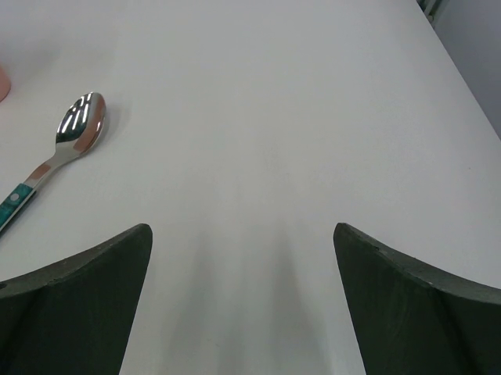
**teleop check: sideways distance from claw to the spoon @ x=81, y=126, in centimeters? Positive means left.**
13.8

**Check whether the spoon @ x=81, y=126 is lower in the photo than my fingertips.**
no

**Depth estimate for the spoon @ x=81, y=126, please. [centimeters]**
25.5

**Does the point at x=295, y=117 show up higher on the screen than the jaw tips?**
yes

